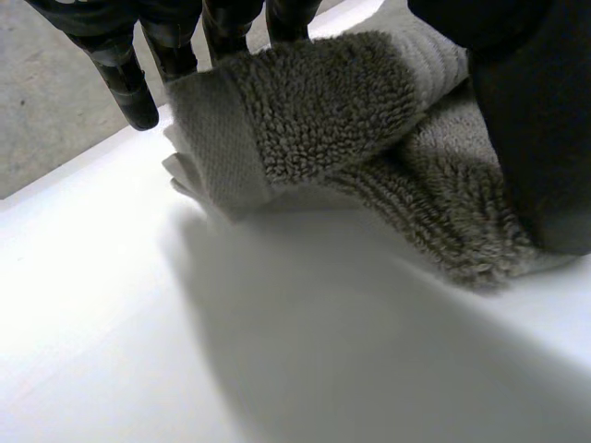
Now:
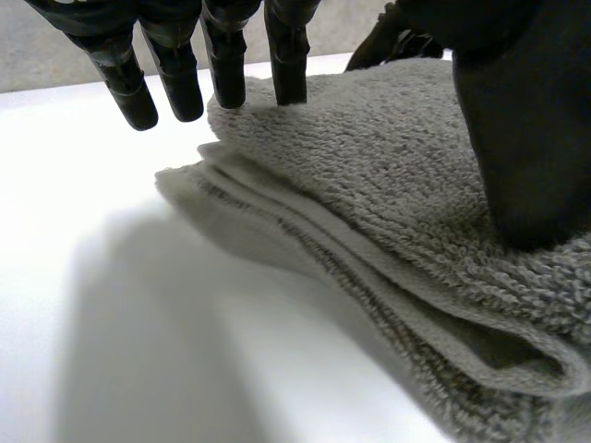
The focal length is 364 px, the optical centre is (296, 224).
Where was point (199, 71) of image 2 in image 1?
hidden
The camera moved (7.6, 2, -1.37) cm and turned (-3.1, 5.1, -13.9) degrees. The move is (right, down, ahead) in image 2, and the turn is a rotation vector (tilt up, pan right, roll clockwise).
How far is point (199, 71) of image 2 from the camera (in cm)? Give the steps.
Match in image 1: hidden, so can't triangulate
Depth by eye ≈ 66.1 cm
